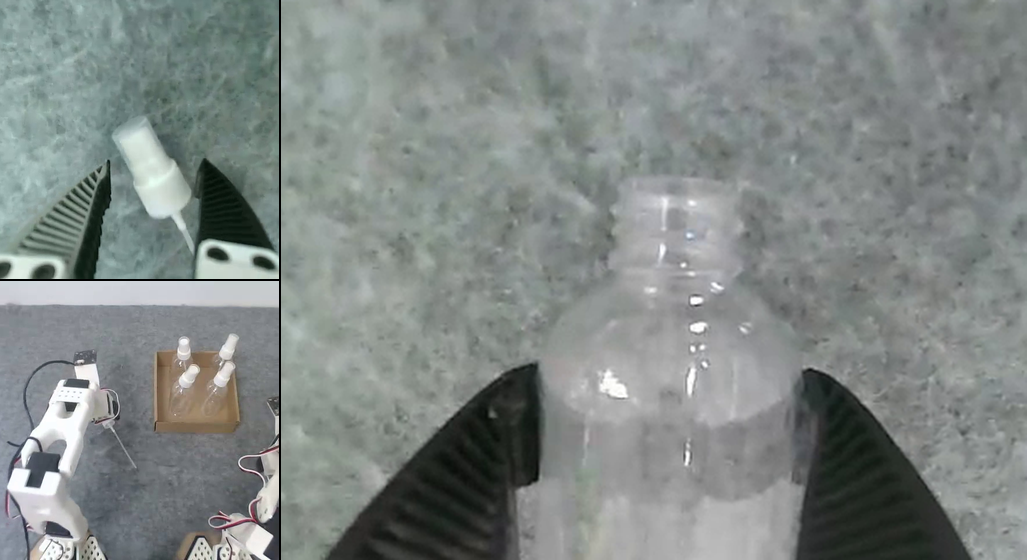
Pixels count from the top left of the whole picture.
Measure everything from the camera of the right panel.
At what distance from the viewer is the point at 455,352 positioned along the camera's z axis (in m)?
0.14

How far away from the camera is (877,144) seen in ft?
0.41

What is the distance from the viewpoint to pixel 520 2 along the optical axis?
0.384 ft

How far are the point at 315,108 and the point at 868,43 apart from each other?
0.288 ft

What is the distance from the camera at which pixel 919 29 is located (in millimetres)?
118

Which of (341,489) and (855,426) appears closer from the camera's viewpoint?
(855,426)

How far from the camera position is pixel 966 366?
0.454ft

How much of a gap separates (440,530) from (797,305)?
0.227 feet

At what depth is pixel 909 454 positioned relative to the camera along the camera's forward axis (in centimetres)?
14.6

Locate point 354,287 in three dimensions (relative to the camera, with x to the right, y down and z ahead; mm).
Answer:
(-51, 1, 134)

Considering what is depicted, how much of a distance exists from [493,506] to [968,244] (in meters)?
0.09

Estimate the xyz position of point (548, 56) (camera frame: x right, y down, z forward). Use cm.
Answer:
(-1.6, -3.5, 12.0)

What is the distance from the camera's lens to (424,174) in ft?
0.41

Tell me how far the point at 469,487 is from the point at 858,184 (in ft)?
0.25

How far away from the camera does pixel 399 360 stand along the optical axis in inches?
5.44
